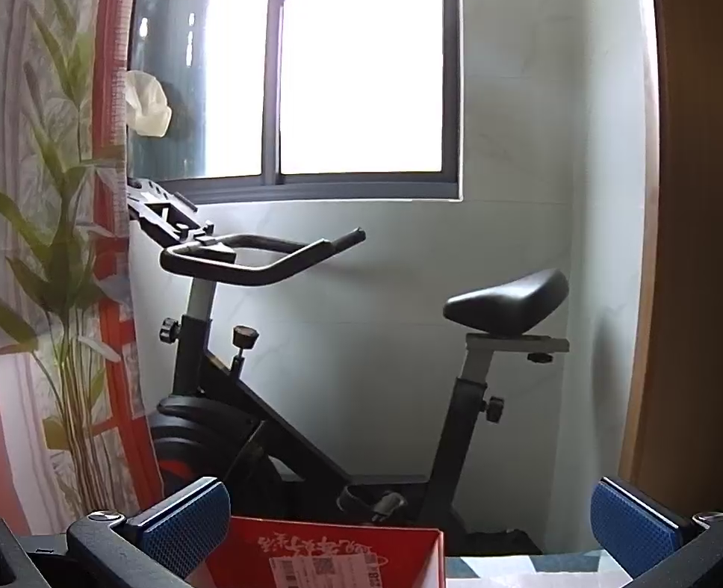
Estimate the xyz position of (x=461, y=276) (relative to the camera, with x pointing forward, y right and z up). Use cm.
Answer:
(133.0, 24.0, 4.3)

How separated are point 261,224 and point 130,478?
27.65 inches

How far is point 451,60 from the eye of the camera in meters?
1.387

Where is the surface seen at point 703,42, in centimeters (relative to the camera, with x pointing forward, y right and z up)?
(60.5, 45.6, 36.1)

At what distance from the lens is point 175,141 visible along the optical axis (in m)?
1.574

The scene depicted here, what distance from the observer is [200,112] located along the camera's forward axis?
1555 mm

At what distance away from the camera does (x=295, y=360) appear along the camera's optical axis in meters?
1.422

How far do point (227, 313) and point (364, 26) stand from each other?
2.833 feet

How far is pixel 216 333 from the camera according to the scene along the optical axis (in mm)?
1357

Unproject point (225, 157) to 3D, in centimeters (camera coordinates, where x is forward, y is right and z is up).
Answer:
(155.6, -39.4, 39.9)

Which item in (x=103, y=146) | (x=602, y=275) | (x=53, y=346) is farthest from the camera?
(x=602, y=275)

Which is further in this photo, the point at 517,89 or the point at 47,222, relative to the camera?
the point at 517,89

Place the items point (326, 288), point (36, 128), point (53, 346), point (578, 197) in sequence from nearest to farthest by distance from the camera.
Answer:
1. point (36, 128)
2. point (53, 346)
3. point (578, 197)
4. point (326, 288)

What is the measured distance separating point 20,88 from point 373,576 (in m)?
0.812

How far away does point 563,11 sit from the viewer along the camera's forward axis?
1.184 metres

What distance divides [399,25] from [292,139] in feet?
1.425

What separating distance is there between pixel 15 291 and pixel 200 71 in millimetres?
1068

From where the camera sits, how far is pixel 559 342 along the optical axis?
1.038 m

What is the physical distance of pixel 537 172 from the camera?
4.158ft

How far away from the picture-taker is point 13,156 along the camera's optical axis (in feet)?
2.190

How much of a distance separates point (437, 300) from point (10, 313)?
0.955 metres

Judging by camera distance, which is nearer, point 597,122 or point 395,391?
point 597,122

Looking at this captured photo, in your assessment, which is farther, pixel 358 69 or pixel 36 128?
pixel 358 69
